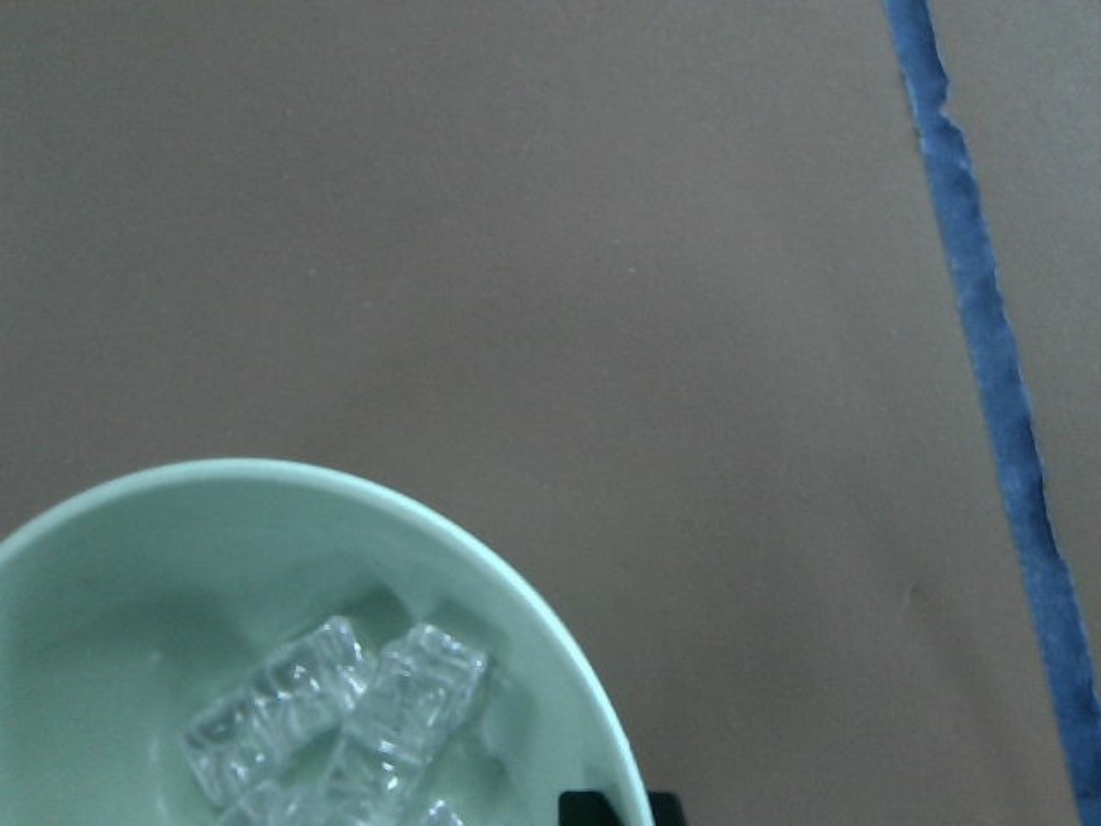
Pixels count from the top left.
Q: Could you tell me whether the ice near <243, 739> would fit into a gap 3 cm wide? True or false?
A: True
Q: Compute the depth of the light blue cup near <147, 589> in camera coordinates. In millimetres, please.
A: 154 mm
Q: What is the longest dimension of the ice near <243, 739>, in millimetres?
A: 42 mm
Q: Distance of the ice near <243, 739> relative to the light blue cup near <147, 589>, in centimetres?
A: 3.7 cm
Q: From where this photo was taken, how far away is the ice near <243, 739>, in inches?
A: 6.4 in
